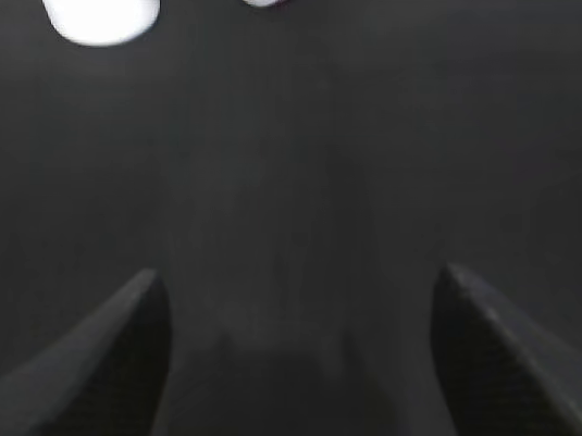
[request] In terms of depth, which comes first from the camera: the spot at x=477, y=37 or the spot at x=240, y=370?
[reply] The spot at x=240, y=370
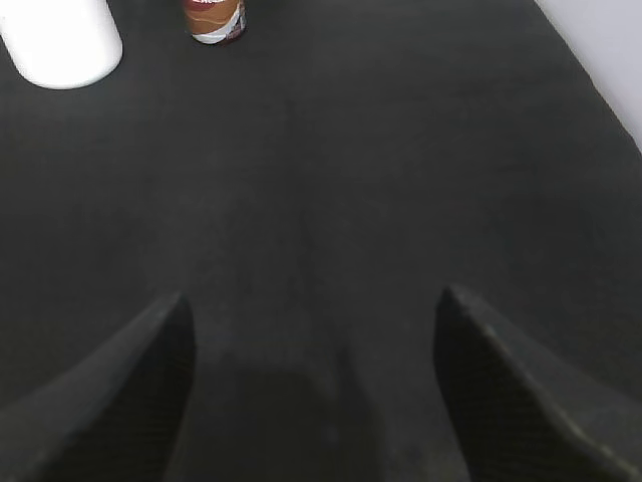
[request] In terms of depth, which comes first from the camera: the spot at x=145, y=171 or the spot at x=367, y=405?
[reply] The spot at x=367, y=405
